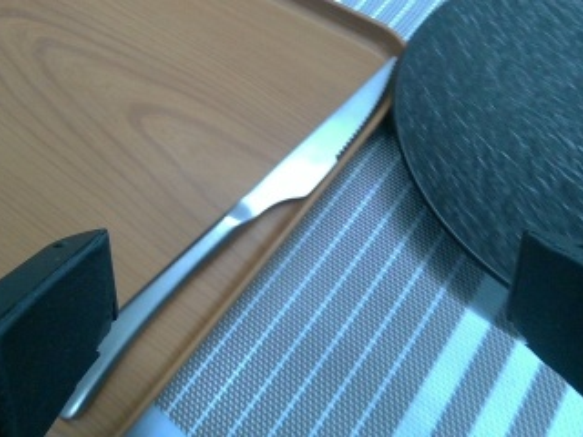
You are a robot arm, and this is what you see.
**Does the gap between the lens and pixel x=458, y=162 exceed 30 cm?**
No.

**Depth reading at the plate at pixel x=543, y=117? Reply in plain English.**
I'd say 20.2 cm.

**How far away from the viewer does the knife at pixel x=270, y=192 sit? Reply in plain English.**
Around 19.3 cm.

